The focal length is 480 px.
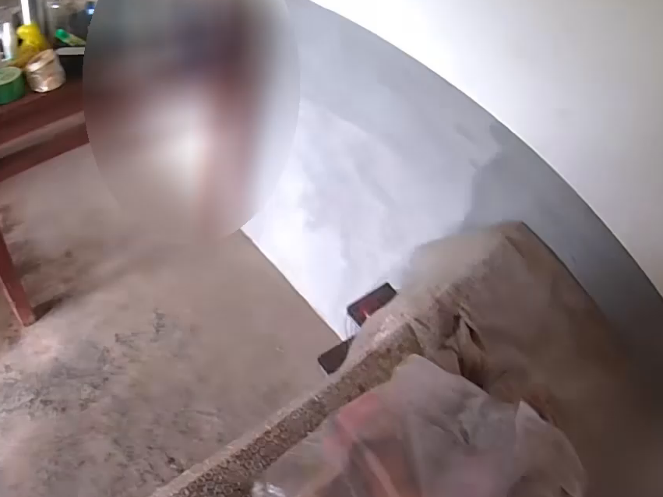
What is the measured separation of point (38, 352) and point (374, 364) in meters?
1.191

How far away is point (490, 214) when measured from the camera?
3.297 feet

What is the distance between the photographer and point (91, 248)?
5.175 ft

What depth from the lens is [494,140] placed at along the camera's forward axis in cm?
95.8

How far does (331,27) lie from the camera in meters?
1.150

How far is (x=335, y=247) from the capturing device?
1463 mm

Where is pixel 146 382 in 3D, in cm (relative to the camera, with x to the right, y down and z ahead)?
(-56.1, 40.9, 135.3)

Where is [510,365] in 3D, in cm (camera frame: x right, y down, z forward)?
(29.4, 16.8, 71.8)

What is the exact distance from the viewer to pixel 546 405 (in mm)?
679

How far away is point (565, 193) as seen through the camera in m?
0.890

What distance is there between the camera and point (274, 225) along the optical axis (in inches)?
63.51

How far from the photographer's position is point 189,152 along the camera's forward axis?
1.653 meters

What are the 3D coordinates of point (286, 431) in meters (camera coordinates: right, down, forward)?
(-0.050, 0.225, 0.566)
